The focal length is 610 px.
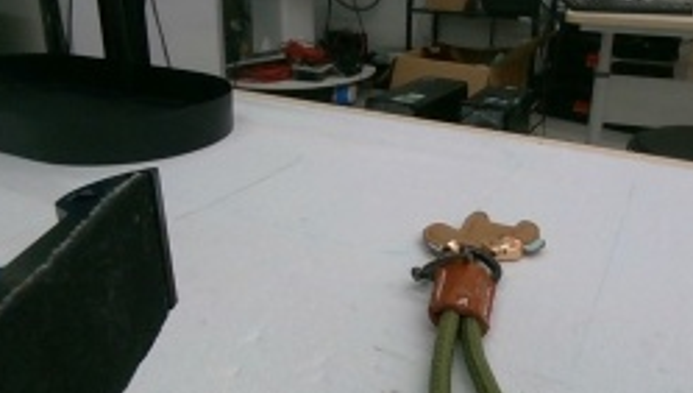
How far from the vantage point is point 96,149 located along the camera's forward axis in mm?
386

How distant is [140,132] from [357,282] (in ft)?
0.67

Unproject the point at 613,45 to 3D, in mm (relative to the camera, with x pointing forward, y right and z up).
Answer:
(2383, 1103, 619)

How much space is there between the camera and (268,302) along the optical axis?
0.24m

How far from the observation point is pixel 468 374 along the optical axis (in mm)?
202

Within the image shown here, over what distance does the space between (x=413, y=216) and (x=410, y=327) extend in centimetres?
9.7

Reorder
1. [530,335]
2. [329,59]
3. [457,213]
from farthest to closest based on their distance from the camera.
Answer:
[329,59] → [457,213] → [530,335]

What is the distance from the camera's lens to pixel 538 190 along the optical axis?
0.34m

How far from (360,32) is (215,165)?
313.6cm

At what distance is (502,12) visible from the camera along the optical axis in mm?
2862

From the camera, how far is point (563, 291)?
248 millimetres

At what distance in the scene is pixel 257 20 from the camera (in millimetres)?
2886

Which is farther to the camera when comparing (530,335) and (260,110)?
(260,110)

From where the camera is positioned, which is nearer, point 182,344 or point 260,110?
point 182,344

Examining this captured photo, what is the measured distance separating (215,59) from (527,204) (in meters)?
2.14

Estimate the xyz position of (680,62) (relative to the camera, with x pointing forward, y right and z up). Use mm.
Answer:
(2013, 1174, 469)

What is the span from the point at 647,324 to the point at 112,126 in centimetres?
31.7

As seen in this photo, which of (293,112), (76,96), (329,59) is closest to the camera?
(293,112)

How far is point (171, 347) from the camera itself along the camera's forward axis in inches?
8.66

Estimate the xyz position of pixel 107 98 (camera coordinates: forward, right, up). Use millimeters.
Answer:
(540, -208, 86)

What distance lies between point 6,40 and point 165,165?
2018 millimetres

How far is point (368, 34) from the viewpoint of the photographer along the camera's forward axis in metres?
3.40

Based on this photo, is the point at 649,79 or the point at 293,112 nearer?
the point at 293,112
